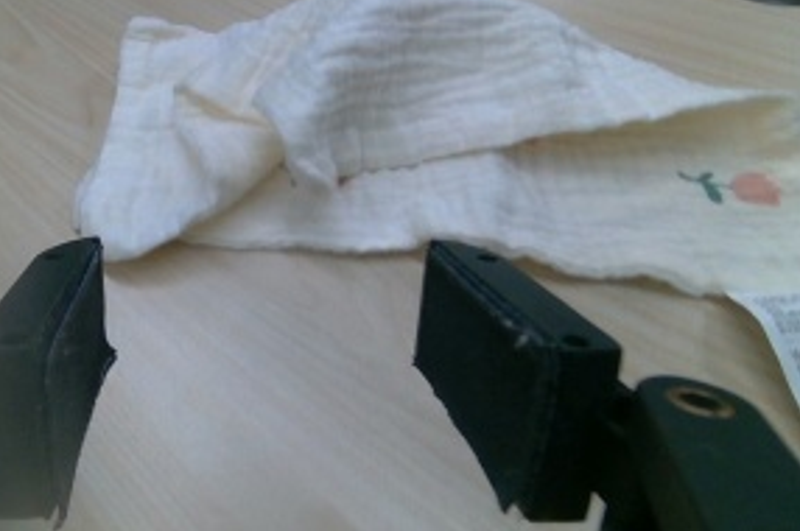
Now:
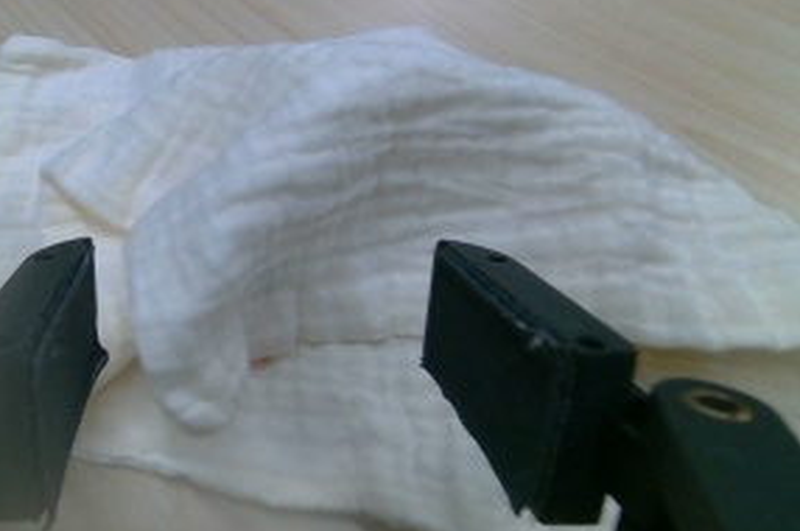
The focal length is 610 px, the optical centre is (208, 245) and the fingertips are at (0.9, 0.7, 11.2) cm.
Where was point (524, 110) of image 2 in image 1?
[487, 11]
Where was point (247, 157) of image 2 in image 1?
[329, 35]
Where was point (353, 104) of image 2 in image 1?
[387, 6]
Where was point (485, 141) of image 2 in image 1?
[466, 32]
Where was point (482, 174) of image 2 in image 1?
[467, 53]
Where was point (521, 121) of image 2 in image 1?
[486, 18]
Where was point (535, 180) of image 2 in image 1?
[500, 52]
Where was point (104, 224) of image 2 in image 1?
[224, 113]
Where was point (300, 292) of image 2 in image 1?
[361, 131]
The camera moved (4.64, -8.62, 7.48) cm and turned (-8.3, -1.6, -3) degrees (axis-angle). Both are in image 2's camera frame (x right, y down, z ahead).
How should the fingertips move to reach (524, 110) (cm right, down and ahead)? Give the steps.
Same point in image 1: (487, 11)
Lens distortion: small
Corrected for the turn = (487, 11) rotated by (8.3, 1.6, 3) degrees = (544, -84)
Parallax in y = -84 - 110 = -194 px
Pixels from centre = -84 - 245 = -329 px
Depth = (focal length * move down - pixels from centre * move ahead) / parallax = (610 * (-8.62) - (-329) * 7.48) / (-194) = (-5258.2 - (-2460.92)) / (-194) = -2797.28 / (-194) = 14.4 cm
Right of the camera = (x - centre x) * depth / focal length = (524 - 208) * 14.4 / 610 = 7.5 cm
Down from the camera = (y - centre y) * depth / focal length = (110 - 245) * 14.4 / 610 = -3.2 cm
From the fingertips = (right, down, depth) - fingertips = (7.5, -3.2, 14.4) - (0.9, 0.7, 11.2) = (6.6, -3.9, 3.2) cm
Between the fingers? no
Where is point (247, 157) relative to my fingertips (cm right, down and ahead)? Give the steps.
Same point in image 1: (329, 35)
Lens distortion: small
Corrected for the turn = (329, 35) rotated by (8.3, 1.6, 3) degrees = (369, -64)
Parallax in y = -64 - 157 = -221 px
Pixels from centre = -64 - 245 = -309 px
Depth = (focal length * move down - pixels from centre * move ahead) / parallax = (610 * (-8.62) - (-309) * 7.48) / (-221) = (-5258.2 - (-2311.32)) / (-221) = -2946.88 / (-221) = 13.3 cm
Right of the camera = (x - centre x) * depth / focal length = (247 - 208) * 13.3 / 610 = 0.9 cm
Down from the camera = (y - centre y) * depth / focal length = (157 - 245) * 13.3 / 610 = -1.9 cm
From the fingertips = (right, down, depth) - fingertips = (0.9, -1.9, 13.3) - (0.9, 0.7, 11.2) = (0.0, -2.6, 2.1) cm
Between the fingers? no
